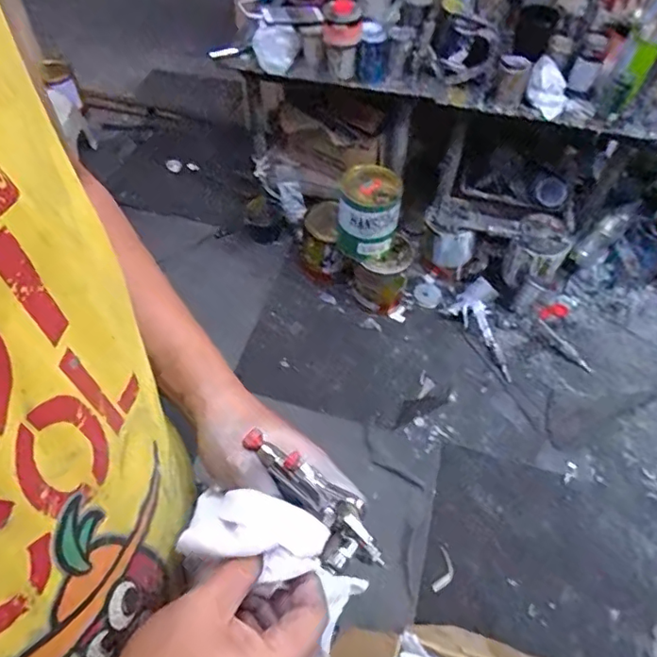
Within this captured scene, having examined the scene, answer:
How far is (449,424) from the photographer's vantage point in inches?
59.83

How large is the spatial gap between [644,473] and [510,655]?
26.63 inches

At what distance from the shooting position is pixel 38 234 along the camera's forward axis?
0.25m

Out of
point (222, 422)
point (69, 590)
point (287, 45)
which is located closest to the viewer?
point (69, 590)

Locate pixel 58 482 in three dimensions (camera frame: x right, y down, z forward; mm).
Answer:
(-129, 74, 262)

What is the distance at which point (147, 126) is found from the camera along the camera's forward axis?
2.16m

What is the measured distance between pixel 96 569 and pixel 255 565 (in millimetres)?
89

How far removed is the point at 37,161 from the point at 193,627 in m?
0.25

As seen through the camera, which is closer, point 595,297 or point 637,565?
point 637,565

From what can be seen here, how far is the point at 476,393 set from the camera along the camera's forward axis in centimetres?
156.9

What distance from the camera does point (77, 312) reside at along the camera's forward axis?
27.5 centimetres

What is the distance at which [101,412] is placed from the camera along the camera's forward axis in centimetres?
29.0

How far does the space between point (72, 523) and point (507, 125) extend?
173.1 centimetres

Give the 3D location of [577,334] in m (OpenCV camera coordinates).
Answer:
(0.780, 0.019, 1.711)

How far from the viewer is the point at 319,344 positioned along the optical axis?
1.70m

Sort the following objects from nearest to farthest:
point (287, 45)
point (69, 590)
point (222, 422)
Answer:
point (69, 590) < point (222, 422) < point (287, 45)

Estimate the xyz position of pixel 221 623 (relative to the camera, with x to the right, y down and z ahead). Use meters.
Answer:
(-0.058, 0.158, 0.293)

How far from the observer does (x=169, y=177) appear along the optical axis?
83.10 inches

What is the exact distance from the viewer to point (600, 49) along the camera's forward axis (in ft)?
4.76

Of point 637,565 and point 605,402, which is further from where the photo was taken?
point 605,402

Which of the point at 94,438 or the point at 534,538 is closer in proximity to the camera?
the point at 94,438

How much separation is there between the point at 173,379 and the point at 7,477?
0.17 meters

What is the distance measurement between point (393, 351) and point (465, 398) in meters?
0.26
